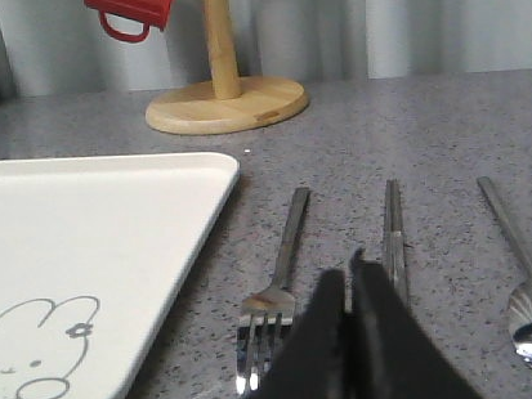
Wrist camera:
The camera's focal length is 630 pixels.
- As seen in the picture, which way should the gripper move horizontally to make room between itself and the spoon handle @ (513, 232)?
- Left.
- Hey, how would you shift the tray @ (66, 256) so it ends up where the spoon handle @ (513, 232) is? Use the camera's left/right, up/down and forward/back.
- Right 24.5 cm, up 1.4 cm, back 0.7 cm.
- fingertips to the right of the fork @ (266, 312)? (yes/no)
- Yes.
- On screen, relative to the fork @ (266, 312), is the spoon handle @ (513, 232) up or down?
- Up.
